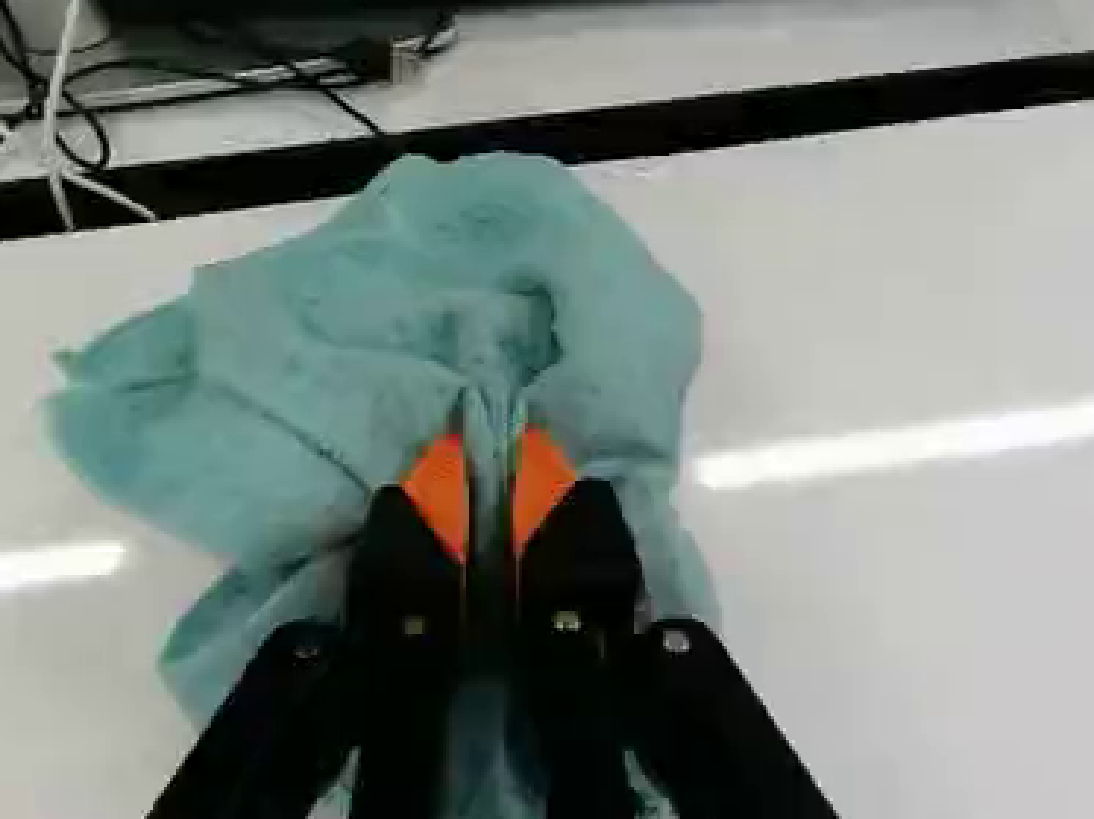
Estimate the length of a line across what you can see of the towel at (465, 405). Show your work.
True size ≈ 18.7 cm
Edges: (90, 483), (696, 357)
Apparent size = sqrt((696 - 90)^2 + (483 - 357)^2) = 619 px
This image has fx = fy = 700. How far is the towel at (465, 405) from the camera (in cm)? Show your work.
Distance from the camera = focal length * true size / apparent size = 700 * 18.7 / 619 = 21.1 cm
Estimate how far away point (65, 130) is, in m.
0.285
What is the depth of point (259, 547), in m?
0.193
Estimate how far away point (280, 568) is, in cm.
19.3
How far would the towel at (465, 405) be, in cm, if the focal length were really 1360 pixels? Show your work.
Distance from the camera = focal length * true size / apparent size = 1360 * 18.7 / 619 = 41.1 cm
